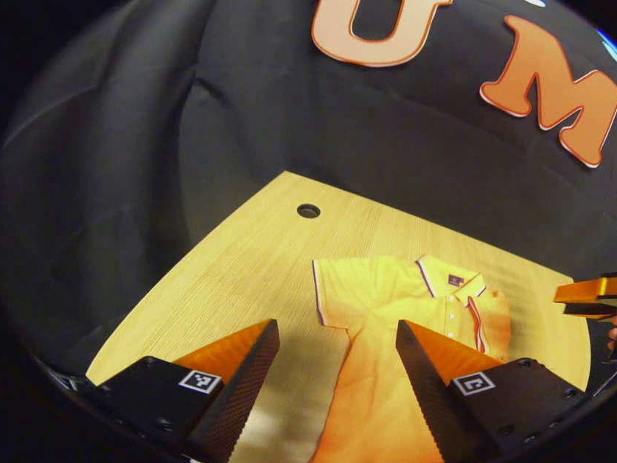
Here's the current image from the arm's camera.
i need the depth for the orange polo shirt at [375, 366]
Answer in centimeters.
29.5 cm
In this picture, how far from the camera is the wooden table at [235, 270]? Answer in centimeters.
43.2 cm
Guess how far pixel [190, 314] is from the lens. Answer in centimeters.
34.1 cm
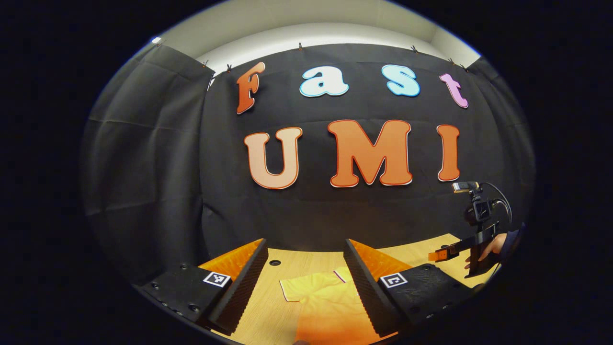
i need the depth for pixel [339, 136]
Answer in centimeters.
63.7 cm
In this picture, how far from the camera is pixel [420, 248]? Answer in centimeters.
50.0 cm
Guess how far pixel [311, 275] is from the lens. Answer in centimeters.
50.4 cm
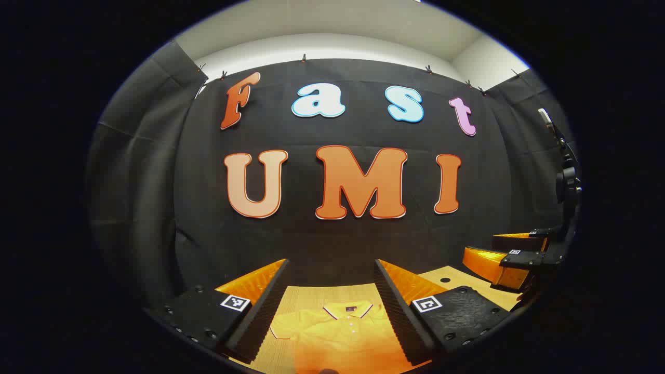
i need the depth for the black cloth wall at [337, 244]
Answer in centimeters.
66.0 cm
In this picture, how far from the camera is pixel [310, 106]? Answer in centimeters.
65.1 cm
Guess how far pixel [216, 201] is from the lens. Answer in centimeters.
63.9 cm
